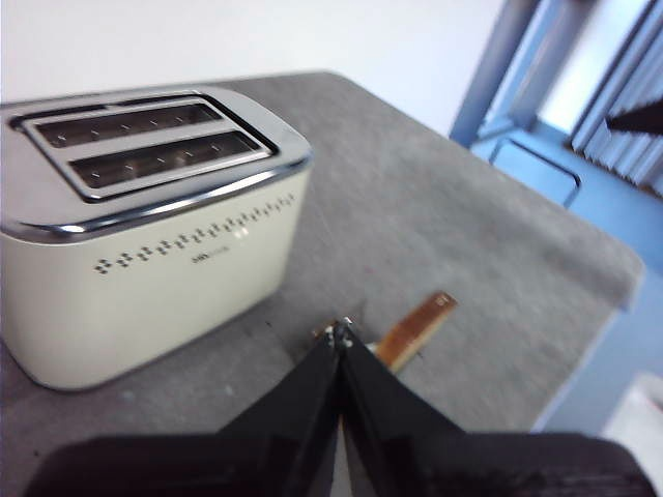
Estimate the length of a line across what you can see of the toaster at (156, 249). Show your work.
Real span ≈ 22.9 cm
Opposite edges: (154, 90), (158, 355)
Span in pixels = √((158 - 154)² + (355 - 90)²) = 265 px
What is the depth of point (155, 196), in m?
0.306
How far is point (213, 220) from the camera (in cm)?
34.1
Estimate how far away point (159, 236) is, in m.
0.312
